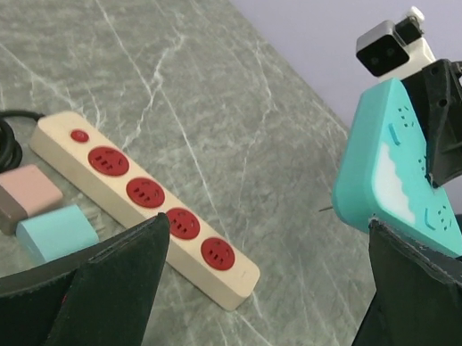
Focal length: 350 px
The beige power strip @ column 65, row 141 and the teal socket box @ column 383, row 185: which one is farther from the gripper's fingertips?
Answer:
the beige power strip
is the teal socket block @ column 55, row 234 too far away for the fingertips if they can only reach 39cm? Reply YES or NO.
Answer:
NO
